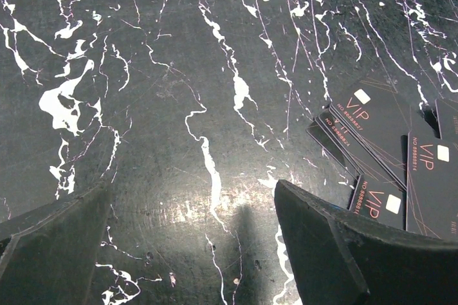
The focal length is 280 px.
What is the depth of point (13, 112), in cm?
18.5
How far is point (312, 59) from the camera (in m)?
0.224
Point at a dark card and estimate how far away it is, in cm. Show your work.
Position in the image: (378, 199)
Endpoints: (354, 192), (404, 209)
Size in the image = sqrt((404 - 354)**2 + (209 - 192)**2) = 53 px
True size ~ 3.5 cm
Depth = focal length * true size / size in the image = 280 * 3.5 / 53 = 18.5 cm
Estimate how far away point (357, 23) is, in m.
0.243
